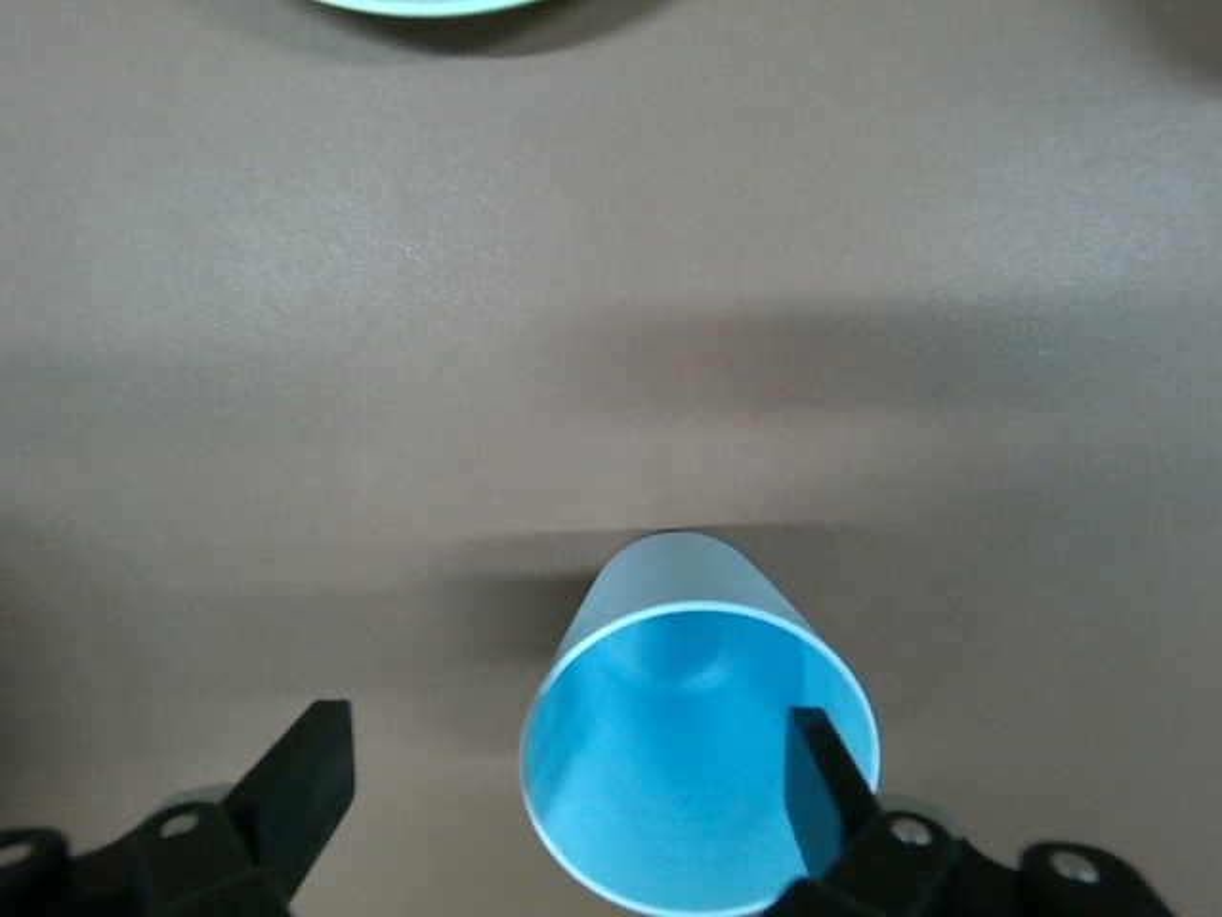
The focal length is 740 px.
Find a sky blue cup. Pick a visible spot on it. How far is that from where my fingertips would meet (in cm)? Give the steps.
Where the fingertips would meet: at (570, 746), depth ≈ 16.4 cm
Sky blue cup: at (684, 663), depth ≈ 24.1 cm
Ahead = object depth - fingertip depth = 24.1 - 16.4 = 7.7 cm
Right of the fingertips ≈ 3.2 cm
Down from the fingertips ≈ 0.2 cm
Total distance = √(ahead² + right² + down²) = √(7.7² + 3.2² + 0.2²) = 8.3 cm
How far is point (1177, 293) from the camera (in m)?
0.214
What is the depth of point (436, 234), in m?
0.213
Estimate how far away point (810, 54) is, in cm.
20.2
